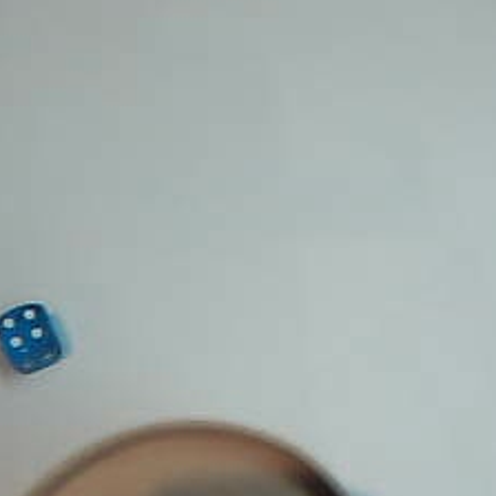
1. Report the depth value at the blue die at (29, 342). I need it in m. Answer in a sentence.
The distance between the lens and the blue die at (29, 342) is 0.221 m.
2. Determine the physical width of the blue die at (29, 342). I need it in m. Answer in a sentence.
In reality, the blue die at (29, 342) is 0.012 m wide.
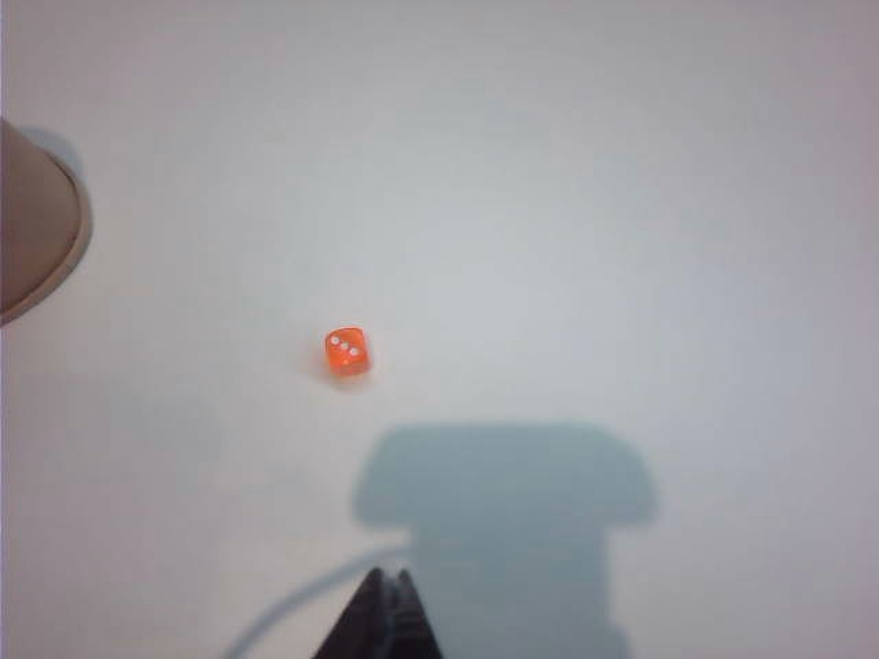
3. Report the depth value at the orange dice at (346, 343). I need it in m. Answer in a sentence.
The distance between the lens and the orange dice at (346, 343) is 0.189 m.
4. Determine the physical width of the orange dice at (346, 343). I need it in m. Answer in a sentence.
In reality, the orange dice at (346, 343) is 0.012 m wide.
